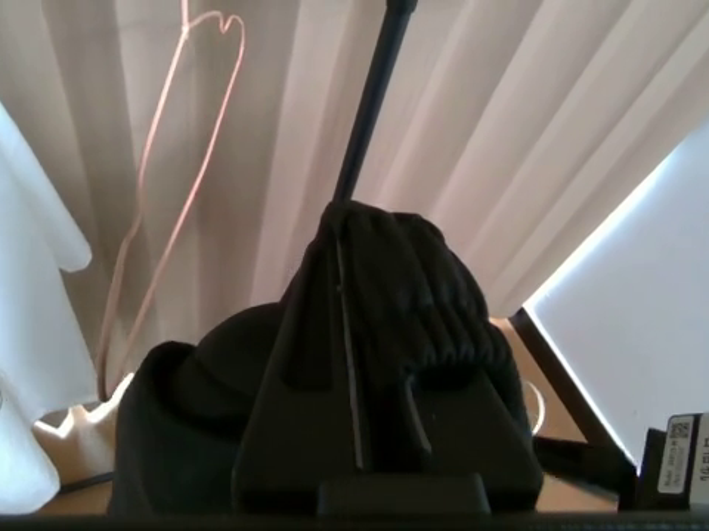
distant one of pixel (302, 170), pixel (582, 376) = pixel (582, 376)
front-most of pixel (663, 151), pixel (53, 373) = pixel (53, 373)
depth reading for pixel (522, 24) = 75.7 centimetres
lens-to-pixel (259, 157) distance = 72.8 centimetres
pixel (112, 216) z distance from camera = 75.0 centimetres
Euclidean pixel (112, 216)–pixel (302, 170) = 33.2 centimetres
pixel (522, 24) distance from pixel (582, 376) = 115.3 centimetres
